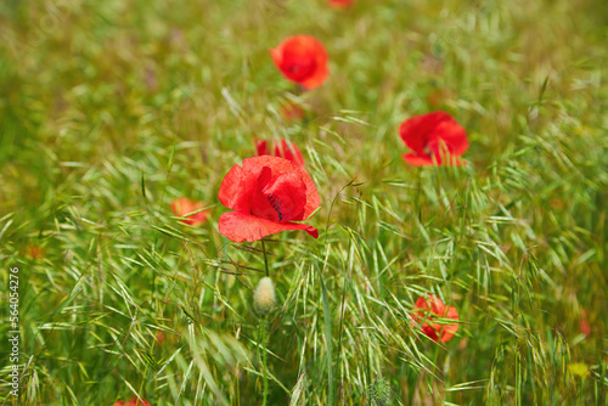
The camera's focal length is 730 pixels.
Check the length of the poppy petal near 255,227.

Lengthwise, the poppy petal near 255,227 comes in at around 5.4 cm.

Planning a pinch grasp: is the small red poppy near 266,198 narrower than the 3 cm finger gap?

No

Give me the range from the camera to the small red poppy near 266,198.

The z-distance from the camera to the small red poppy near 266,198 is 43.8 cm.

